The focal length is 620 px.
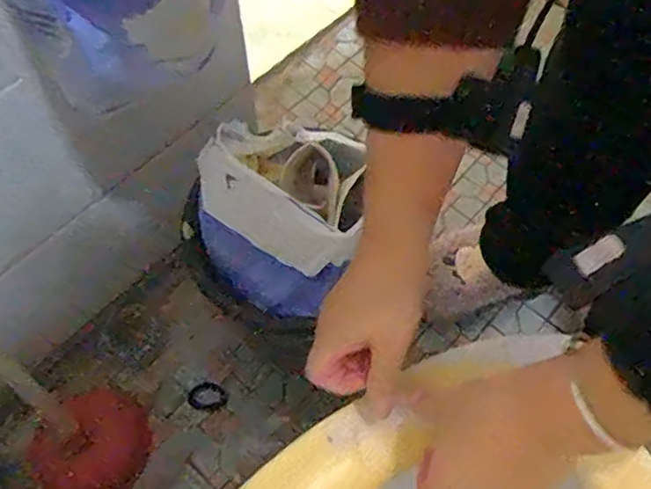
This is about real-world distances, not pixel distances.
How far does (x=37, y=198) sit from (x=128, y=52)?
9.56 inches

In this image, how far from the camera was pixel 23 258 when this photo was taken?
0.68m

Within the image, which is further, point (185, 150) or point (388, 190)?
point (185, 150)

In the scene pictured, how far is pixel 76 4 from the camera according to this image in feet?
1.37

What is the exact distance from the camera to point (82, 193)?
692mm

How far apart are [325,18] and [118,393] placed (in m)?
1.17

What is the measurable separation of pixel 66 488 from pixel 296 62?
784mm

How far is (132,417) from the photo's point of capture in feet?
2.71

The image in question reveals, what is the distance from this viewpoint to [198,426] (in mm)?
836

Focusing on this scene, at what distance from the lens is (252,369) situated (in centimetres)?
86.5

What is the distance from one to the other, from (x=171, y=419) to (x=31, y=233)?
318 mm

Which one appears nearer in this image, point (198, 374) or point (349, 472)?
point (349, 472)

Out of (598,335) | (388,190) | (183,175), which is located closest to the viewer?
(598,335)

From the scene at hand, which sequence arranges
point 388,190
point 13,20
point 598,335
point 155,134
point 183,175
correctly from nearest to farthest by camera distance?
point 598,335, point 388,190, point 13,20, point 155,134, point 183,175

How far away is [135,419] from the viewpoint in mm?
826

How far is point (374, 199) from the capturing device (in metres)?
0.40

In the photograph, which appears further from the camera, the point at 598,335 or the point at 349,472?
the point at 349,472

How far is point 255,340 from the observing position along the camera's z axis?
2.866 feet

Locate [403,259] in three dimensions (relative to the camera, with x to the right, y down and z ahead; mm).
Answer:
(51, 10, 403)

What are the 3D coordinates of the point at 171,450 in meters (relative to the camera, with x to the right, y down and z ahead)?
(-0.204, 0.274, 0.821)

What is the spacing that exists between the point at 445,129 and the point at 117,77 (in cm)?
27.7

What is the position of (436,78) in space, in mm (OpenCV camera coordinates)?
(62, -92, 345)

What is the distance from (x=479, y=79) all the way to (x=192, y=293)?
605 millimetres
